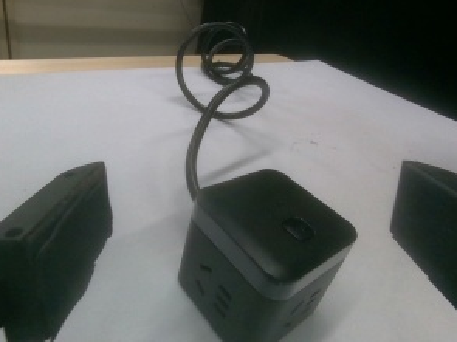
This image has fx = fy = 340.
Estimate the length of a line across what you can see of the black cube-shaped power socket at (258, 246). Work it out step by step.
Real size ≈ 7.7 cm
Opposite edges: (207, 317), (302, 189)
Apparent size = √((302 − 207)² + (317 − 189)²) = 159 px
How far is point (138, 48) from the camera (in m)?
1.676
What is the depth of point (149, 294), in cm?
17.0
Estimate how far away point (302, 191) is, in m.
0.171
